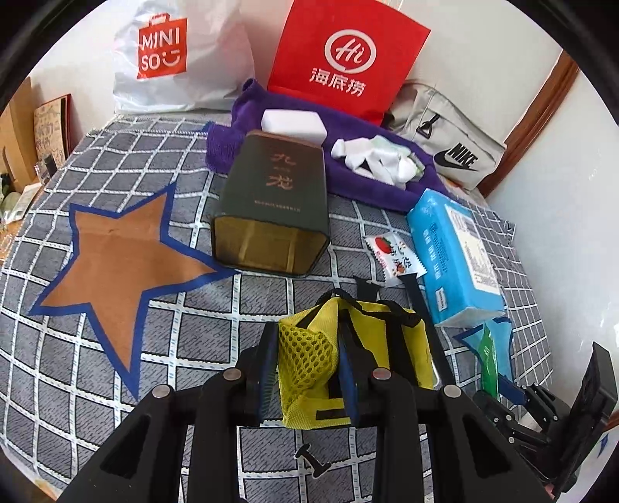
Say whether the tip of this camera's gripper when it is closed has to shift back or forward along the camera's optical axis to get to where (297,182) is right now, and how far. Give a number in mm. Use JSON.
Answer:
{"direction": "forward", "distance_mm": 38}

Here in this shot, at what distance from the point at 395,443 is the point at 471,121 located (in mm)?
585

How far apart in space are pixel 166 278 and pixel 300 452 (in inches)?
6.35

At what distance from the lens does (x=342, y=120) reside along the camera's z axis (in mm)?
358

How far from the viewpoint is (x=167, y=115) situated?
26.4 cm

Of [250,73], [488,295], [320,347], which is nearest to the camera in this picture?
[320,347]

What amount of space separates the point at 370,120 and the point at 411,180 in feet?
0.478

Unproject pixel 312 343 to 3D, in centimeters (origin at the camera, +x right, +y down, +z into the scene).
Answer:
(0.3, 3.2, 10.0)

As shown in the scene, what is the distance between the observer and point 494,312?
0.192m

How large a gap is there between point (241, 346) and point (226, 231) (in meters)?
0.079

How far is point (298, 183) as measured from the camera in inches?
6.64

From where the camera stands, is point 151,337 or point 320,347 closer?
point 320,347

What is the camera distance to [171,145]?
23.7 centimetres

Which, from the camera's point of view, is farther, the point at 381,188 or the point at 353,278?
the point at 381,188

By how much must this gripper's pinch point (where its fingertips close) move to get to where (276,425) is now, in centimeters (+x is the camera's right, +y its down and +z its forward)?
(-2.0, 7.0, 0.3)

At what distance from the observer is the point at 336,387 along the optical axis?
4.07 inches

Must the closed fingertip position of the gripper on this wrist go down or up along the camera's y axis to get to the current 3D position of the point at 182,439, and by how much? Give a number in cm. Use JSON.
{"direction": "down", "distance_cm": 2.2}

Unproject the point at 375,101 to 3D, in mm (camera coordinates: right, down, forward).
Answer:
(126, -303, 341)

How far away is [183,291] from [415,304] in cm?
21.3

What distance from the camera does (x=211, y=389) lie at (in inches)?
2.59

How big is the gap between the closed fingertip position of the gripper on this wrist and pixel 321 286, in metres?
0.076

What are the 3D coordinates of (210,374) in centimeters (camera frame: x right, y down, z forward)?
(-6.3, 7.0, 13.7)

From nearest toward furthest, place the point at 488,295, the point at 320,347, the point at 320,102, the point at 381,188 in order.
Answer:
the point at 320,347
the point at 488,295
the point at 381,188
the point at 320,102

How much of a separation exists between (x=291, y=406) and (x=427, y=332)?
0.171 m

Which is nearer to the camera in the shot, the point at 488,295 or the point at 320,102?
the point at 488,295

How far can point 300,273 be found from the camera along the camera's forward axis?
196 millimetres

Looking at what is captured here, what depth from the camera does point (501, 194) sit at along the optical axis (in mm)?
558
